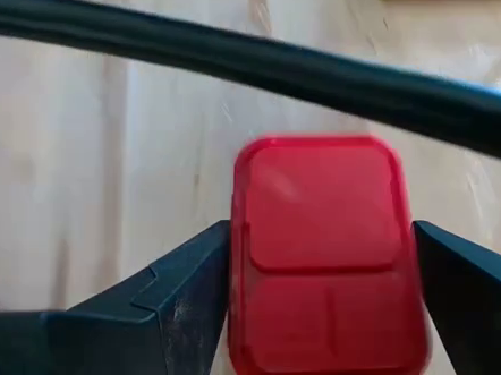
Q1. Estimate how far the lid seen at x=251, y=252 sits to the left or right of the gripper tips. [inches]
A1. left 0.8 in

